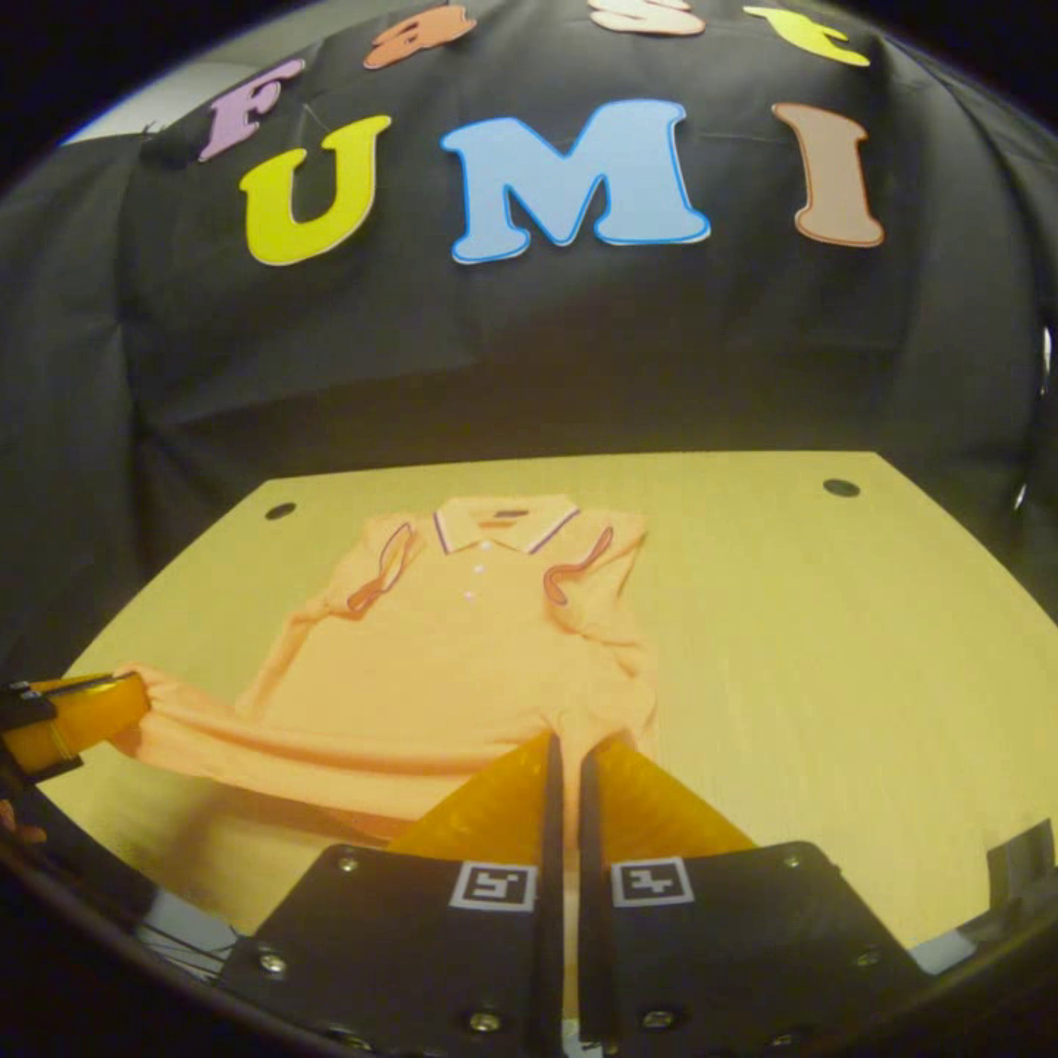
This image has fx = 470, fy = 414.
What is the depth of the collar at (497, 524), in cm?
57.1
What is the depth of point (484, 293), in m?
0.556
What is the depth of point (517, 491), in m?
0.643
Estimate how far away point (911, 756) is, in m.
0.230
